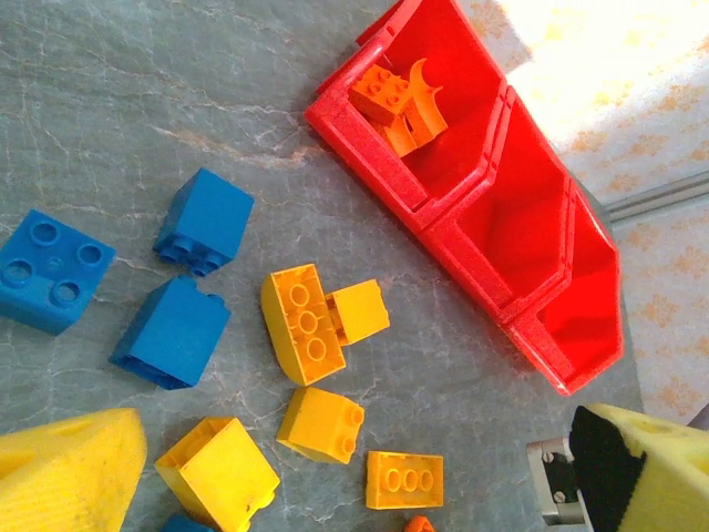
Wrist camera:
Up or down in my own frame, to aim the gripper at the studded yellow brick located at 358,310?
Down.

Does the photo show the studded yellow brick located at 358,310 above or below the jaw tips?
Above.

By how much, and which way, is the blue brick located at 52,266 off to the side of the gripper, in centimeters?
10.9 cm left.

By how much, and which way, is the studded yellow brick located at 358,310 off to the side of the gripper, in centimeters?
0.2 cm right.

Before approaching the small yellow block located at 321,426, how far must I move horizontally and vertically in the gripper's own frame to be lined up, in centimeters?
1.7 cm left; 10.7 cm down.

